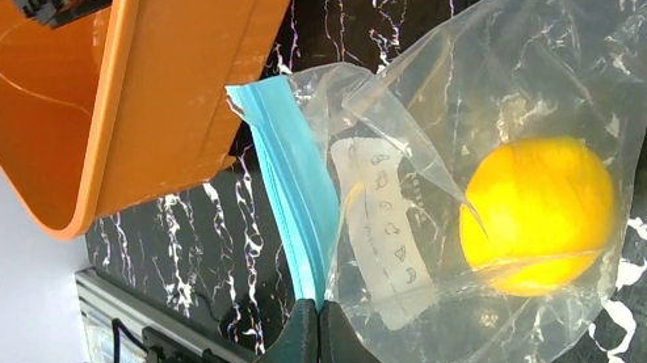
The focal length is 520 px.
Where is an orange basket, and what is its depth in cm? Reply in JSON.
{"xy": [93, 135], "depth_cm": 32.7}
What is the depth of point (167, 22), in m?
0.303
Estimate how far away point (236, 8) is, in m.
0.342
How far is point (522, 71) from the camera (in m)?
0.291
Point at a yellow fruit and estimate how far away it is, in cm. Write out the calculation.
Pixel: (540, 194)
Endpoints: (461, 216), (614, 216)
Size in pixels = 614 − 461 = 153 px
Physical size ≈ 7.0 cm
Distance from the camera = focal length × physical size ÷ size in pixels = 520 × 7.0 ÷ 153 = 23.8 cm
